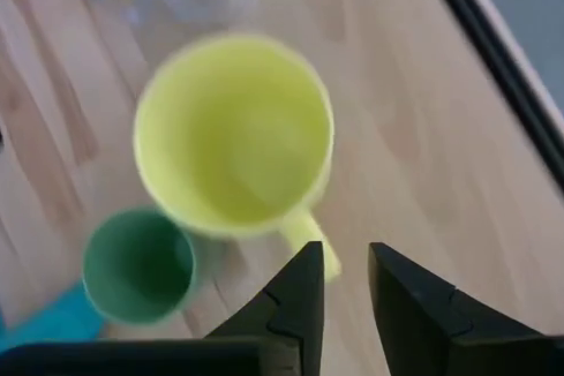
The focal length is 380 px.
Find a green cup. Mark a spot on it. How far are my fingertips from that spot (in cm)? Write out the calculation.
Where the fingertips would meet: at (355, 259), depth ≈ 10.9 cm
Green cup: at (140, 271), depth ≈ 33.6 cm
Ahead = object depth − fingertip depth = 33.6 − 10.9 = 22.7 cm
Right of the fingertips ≈ -17.1 cm
Down from the fingertips ≈ 5.0 cm
Straight-line distance = √(ahead² + right² + down²) = √(22.7² + (-17.1)² + 5.0²) = 28.9 cm
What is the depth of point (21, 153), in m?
0.409
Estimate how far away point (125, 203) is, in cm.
40.1
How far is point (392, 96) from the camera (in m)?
0.250
